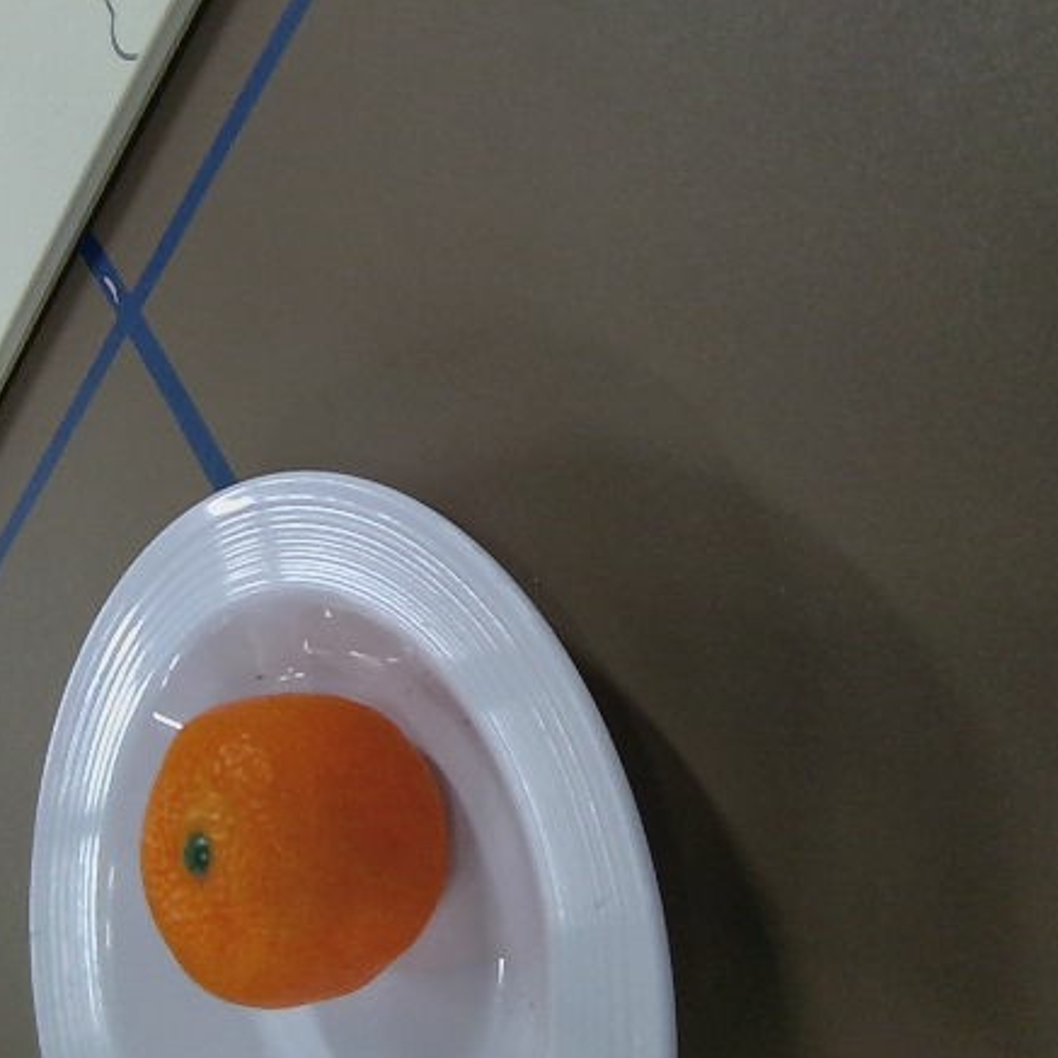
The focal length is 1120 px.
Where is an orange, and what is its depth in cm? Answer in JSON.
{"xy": [296, 826], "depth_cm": 23.2}
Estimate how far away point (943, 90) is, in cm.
21.1
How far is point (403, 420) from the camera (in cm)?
30.2
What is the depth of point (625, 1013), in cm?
19.8
